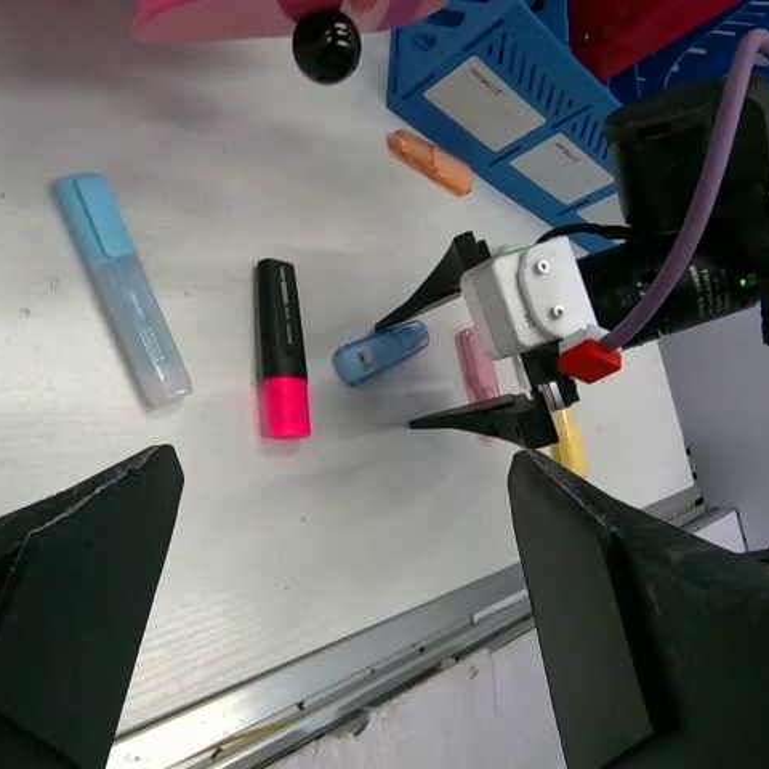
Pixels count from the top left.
Distance from the claw tips to the round black knob is estimated at twenty centimetres.
